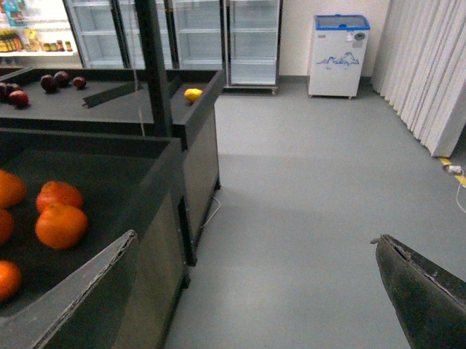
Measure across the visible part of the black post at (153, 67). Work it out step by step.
True span ≈ 5.4 cm
Edges: (145, 69), (164, 66)
Span in pixels = √((164 − 145)² + (69 − 66)²) = 19 px
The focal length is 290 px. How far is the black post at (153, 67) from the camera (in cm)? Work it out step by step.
Distance from the camera = focal length × true span ÷ span in pixels = 290 × 5.4 ÷ 19 = 82.4 cm
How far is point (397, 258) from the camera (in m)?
0.088
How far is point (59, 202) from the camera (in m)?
0.677
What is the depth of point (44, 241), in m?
0.611
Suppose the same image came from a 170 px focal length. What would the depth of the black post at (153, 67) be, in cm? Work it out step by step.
Distance from the camera = focal length × true span ÷ span in pixels = 170 × 5.4 ÷ 19 = 48.3 cm
